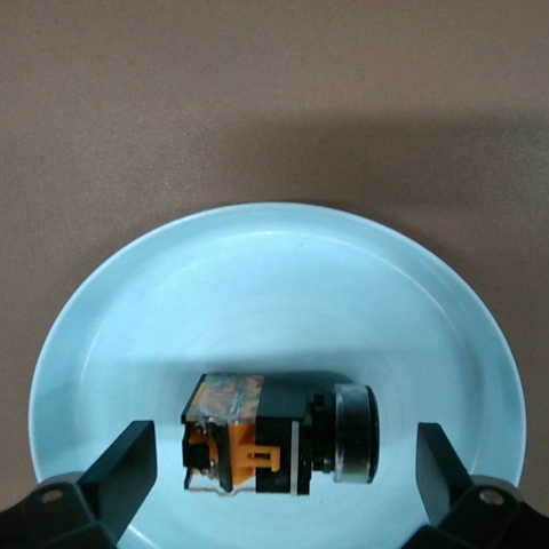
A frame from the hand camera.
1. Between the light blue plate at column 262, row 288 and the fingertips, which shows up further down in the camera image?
The fingertips
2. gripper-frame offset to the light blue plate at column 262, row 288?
Left 0.9 cm, up 5.8 cm, forward 0.8 cm
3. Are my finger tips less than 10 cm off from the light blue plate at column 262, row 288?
Yes
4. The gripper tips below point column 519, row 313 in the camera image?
Yes
